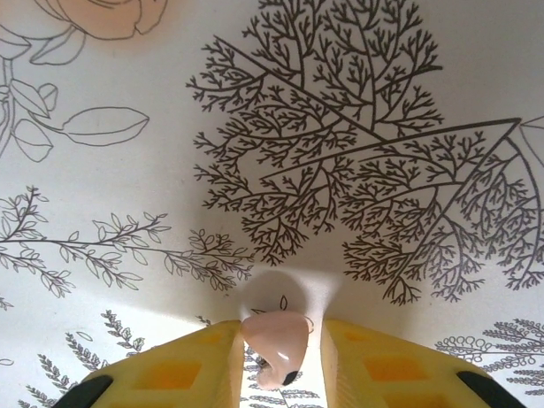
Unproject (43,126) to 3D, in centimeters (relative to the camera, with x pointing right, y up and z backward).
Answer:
(-5.1, 1.7, -7.7)

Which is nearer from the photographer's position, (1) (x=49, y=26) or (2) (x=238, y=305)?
(1) (x=49, y=26)

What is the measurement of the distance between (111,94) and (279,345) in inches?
2.68

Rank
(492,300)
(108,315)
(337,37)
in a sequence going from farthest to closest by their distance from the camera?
(108,315) > (492,300) > (337,37)

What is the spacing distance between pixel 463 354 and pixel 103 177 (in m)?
0.10

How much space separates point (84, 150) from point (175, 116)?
0.02m

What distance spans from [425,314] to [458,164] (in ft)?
0.13

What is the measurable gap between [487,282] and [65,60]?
10.3 centimetres

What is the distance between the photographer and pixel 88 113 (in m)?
0.07

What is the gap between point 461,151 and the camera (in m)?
0.07

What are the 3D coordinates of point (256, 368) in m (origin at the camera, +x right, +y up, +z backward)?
(-0.004, -0.049, -0.103)

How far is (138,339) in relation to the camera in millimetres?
105

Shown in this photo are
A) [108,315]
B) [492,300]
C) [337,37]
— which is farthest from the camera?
[108,315]

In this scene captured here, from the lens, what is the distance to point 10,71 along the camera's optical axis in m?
0.07

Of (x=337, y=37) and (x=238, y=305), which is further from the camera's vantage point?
(x=238, y=305)

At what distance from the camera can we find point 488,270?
3.02 inches

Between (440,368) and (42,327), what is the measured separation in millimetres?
114

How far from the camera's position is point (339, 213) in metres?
0.08

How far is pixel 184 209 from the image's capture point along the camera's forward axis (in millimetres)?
81

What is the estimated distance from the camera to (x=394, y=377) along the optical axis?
0.223 ft

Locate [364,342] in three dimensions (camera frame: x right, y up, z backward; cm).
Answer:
(2.0, -3.0, -7.5)

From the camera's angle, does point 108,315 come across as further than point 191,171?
Yes

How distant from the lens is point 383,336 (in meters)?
0.08
